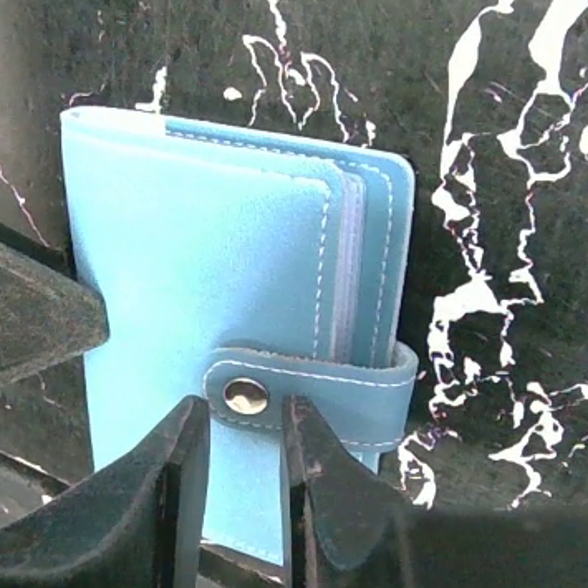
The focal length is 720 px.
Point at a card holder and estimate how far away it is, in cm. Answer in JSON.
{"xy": [239, 224], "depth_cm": 14.5}
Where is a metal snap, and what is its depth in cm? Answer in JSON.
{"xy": [244, 393], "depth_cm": 15.9}
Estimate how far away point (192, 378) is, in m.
0.170
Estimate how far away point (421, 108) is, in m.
0.138
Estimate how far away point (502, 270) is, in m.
0.145
